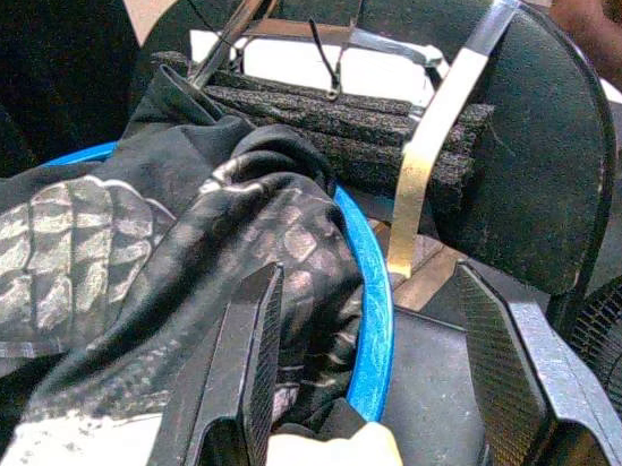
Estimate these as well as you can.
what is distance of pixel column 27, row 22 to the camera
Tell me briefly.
Looking through the camera, pixel column 27, row 22 is about 37.2 cm away.

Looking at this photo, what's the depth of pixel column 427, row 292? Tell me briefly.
From the lens, pixel column 427, row 292 is about 104.8 cm away.

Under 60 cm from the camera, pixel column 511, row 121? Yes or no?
yes

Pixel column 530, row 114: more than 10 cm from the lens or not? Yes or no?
yes

